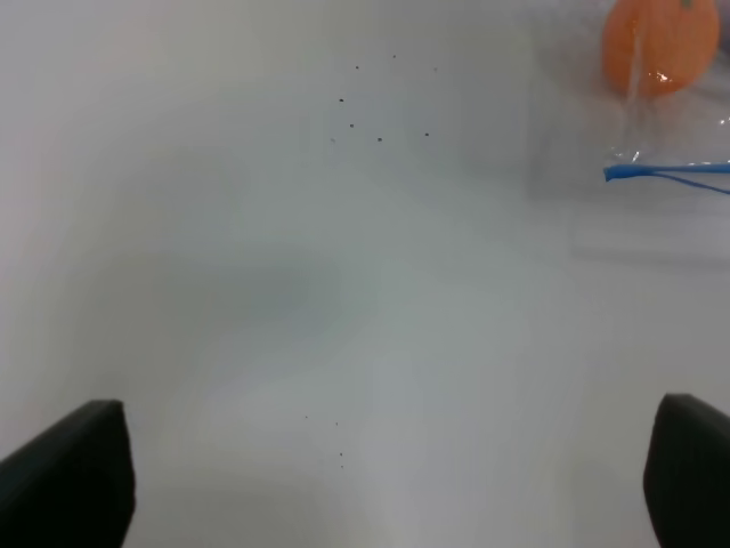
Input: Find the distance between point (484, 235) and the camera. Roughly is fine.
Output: Roughly 388 mm.
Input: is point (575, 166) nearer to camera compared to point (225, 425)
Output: No.
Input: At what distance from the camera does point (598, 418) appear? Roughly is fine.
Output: Roughly 316 mm.
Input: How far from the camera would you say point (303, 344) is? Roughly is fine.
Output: Roughly 349 mm.
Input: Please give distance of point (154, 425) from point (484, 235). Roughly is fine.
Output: Roughly 199 mm.
